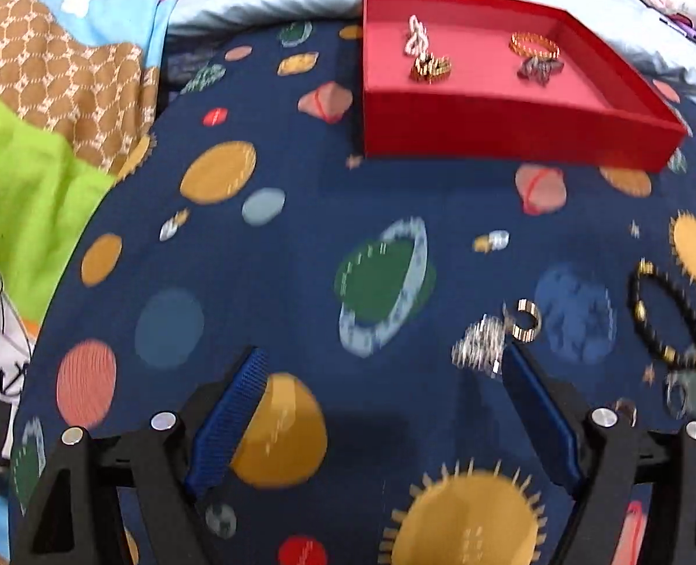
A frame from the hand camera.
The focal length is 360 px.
Q1. Which has the larger depth value, the surface at (333, 365) or the surface at (300, 507)?
A1. I'd go with the surface at (333, 365).

Q2. Which has the larger depth value, the surface at (122, 62) or the surface at (413, 297)?
A2. I'd go with the surface at (122, 62).

Q3. Which has the larger depth value, the surface at (455, 63) or the surface at (554, 290)?
A3. I'd go with the surface at (455, 63).

Q4. What's the z-distance of the surface at (324, 396) from the camera? Roughly is fine.
A4. Looks like 0.14 m.

Q5. Distance of the surface at (122, 62) relative to the surface at (413, 297)? Roughly is fine.
A5. Around 0.36 m.

